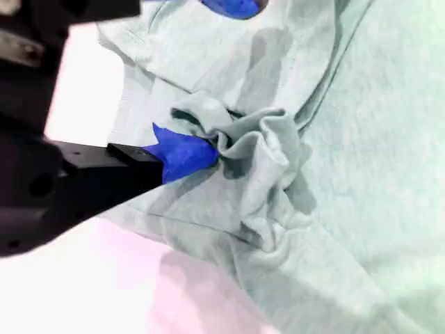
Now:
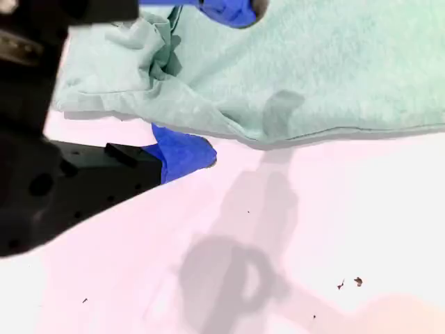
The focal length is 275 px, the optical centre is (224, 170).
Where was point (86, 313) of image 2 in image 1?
out of view
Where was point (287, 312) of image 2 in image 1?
out of view
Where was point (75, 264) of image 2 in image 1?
out of view
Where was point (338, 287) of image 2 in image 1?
out of view
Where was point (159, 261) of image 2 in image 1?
out of view
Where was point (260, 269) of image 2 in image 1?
out of view
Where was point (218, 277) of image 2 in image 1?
out of view
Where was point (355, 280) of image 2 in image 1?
out of view
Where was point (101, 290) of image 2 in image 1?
out of view
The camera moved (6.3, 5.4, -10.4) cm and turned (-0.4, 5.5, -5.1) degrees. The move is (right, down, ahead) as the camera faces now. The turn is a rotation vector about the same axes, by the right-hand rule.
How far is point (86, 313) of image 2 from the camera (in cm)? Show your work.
In image 1: out of view, so can't triangulate
Depth by eye ≈ 18.0 cm
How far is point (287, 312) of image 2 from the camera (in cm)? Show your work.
In image 1: out of view, so can't triangulate
Depth by eye ≈ 11.2 cm
